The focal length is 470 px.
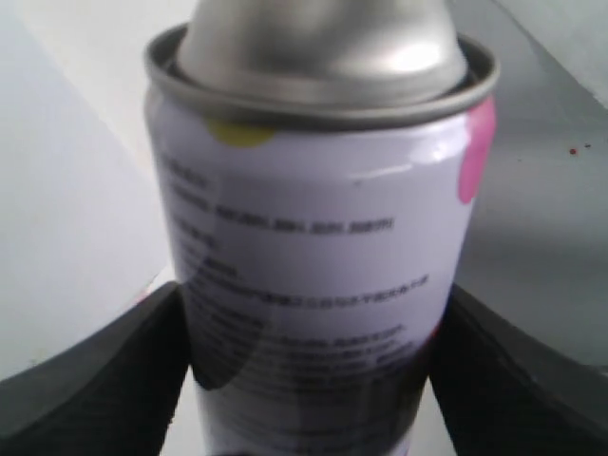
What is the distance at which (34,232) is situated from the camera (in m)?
0.22

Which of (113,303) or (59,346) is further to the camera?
(113,303)

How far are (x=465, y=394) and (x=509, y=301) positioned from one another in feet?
2.97

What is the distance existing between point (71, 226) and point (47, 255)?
19 mm

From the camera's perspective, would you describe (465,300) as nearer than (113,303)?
Yes

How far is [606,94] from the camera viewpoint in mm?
633

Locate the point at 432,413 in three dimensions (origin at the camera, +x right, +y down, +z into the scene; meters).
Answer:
(0.136, 0.213, 0.494)

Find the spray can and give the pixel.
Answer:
(313, 247)

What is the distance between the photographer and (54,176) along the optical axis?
235 millimetres

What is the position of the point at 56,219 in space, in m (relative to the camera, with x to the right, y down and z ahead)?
(-0.120, 0.005, 0.230)

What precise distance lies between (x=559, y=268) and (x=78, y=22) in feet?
2.75

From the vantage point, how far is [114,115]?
272 mm

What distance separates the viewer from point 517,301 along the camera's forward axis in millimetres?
907

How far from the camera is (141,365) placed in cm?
9.1

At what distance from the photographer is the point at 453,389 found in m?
0.10

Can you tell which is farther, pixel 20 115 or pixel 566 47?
pixel 566 47

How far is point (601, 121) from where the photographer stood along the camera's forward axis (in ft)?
2.19

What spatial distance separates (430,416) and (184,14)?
0.44m
